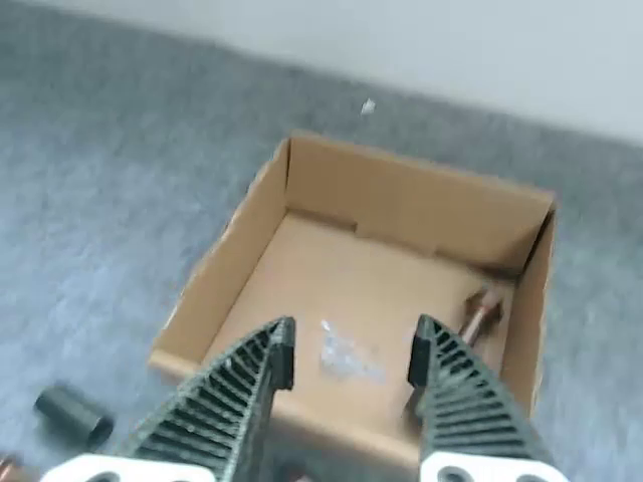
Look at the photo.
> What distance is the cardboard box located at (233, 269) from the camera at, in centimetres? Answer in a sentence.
That's 24.6 cm.
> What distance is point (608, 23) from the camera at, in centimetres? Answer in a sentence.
That's 28.4 cm.
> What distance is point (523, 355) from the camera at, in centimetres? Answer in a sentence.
That's 20.6 cm.
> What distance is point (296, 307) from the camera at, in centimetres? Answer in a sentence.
That's 25.6 cm.
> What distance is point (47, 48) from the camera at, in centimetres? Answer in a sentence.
That's 41.8 cm.
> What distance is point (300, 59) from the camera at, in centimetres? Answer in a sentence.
That's 39.8 cm.
